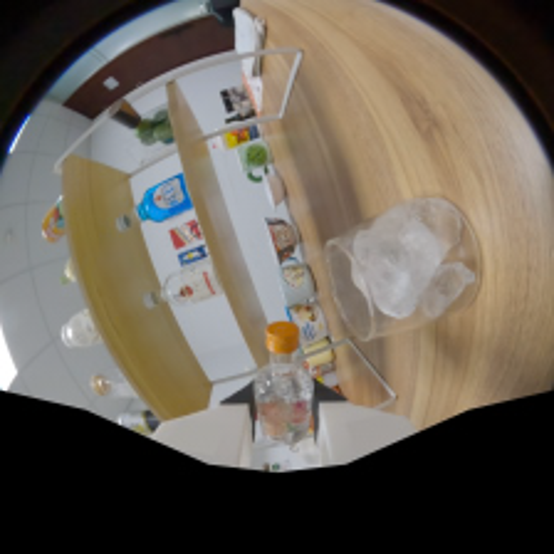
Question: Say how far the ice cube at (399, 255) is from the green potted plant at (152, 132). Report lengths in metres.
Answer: about 0.231 m

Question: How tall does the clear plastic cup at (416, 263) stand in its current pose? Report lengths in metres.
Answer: about 0.078 m

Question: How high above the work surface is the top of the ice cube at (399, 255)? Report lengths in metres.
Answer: about 0.074 m

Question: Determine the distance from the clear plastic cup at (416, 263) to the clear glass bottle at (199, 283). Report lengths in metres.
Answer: about 0.177 m

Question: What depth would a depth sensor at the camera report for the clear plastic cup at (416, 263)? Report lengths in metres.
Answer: about 0.088 m

